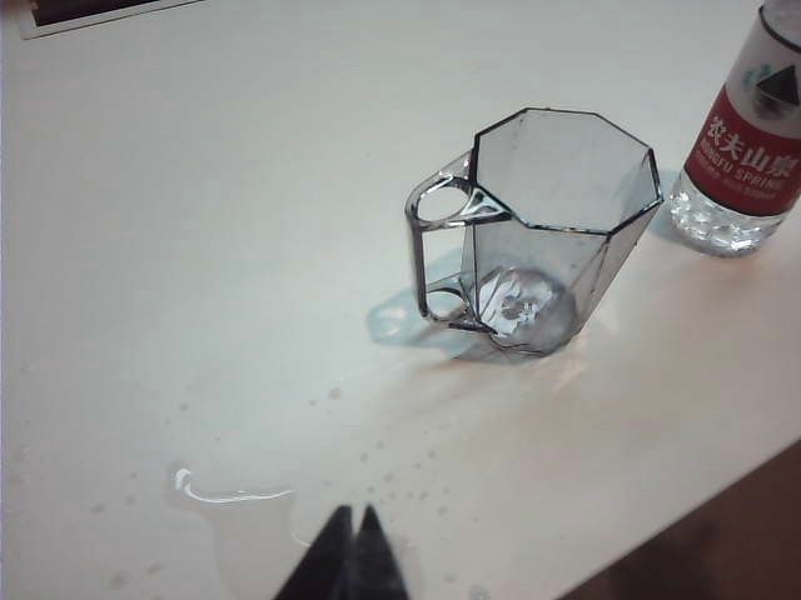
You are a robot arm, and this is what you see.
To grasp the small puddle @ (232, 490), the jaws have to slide left.
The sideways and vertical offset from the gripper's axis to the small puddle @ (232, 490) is 0.073 meters to the left and 0.121 meters down.
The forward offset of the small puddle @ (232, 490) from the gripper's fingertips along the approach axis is 0.119 meters.
